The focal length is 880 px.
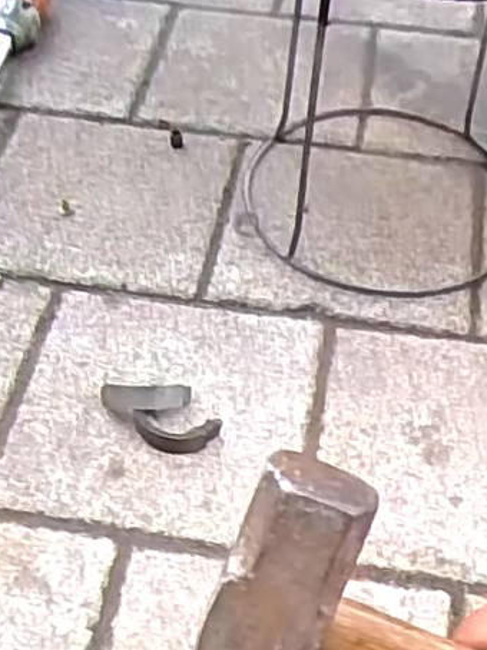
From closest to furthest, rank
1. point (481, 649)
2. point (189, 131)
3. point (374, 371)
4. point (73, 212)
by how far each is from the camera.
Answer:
point (481, 649), point (374, 371), point (73, 212), point (189, 131)

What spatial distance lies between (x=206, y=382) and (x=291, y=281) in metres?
0.14

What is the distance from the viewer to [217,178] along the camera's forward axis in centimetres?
92.2

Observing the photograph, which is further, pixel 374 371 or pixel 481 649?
pixel 374 371

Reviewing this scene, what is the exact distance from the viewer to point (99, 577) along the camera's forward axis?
617 millimetres

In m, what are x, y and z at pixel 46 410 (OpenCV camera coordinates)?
(-0.163, 0.071, 0.722)

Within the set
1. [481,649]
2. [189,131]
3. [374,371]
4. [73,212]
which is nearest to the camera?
[481,649]

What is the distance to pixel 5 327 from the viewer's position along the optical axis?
77.5 centimetres

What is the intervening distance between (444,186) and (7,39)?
49.4 centimetres

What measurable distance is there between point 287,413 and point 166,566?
17.3cm

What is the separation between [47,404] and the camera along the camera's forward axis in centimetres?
72.5

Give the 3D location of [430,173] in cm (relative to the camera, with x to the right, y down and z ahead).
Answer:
(19.6, -15.4, 95.4)

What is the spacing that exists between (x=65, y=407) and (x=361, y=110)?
1.594 feet

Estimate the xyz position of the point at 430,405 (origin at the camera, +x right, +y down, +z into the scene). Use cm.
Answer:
(15.8, 6.9, 73.8)

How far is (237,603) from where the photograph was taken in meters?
0.26

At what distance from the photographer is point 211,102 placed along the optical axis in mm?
1005

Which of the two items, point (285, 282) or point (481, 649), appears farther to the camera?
point (285, 282)

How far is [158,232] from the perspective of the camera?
866mm

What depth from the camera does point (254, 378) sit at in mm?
750

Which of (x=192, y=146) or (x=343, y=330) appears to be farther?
(x=192, y=146)

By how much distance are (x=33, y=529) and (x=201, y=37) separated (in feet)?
2.18

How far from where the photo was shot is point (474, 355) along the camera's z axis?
77.6 centimetres

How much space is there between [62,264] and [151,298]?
9.3 cm
